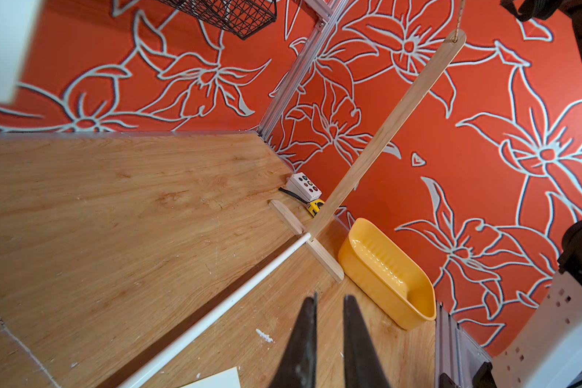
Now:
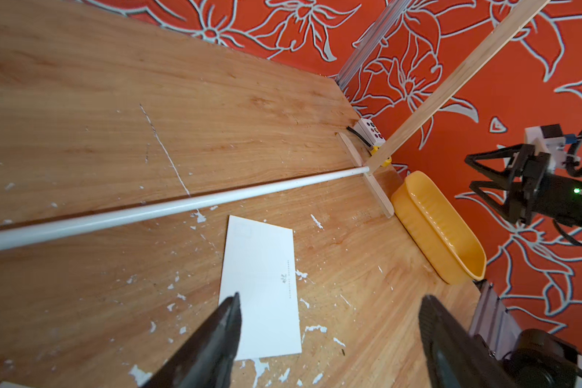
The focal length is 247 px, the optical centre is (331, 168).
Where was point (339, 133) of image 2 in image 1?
[272, 200]
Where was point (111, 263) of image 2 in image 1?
out of view
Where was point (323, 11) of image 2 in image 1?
[230, 72]
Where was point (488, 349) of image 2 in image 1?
[454, 384]
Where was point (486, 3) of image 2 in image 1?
[387, 52]
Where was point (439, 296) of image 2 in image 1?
[402, 350]
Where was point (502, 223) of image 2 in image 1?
[439, 246]
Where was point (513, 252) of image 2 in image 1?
[452, 270]
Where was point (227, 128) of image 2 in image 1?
[127, 258]
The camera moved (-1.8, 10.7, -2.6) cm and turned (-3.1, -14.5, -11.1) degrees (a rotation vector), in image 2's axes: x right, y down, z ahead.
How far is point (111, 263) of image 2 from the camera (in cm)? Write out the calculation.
Same point in image 1: out of view, so can't triangulate
Depth ≈ 22.1 cm
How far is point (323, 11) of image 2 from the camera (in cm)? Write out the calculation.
Same point in image 1: (230, 72)
Lens distortion: small, but non-square pixels can throw off triangulation
Depth ≈ 64.5 cm
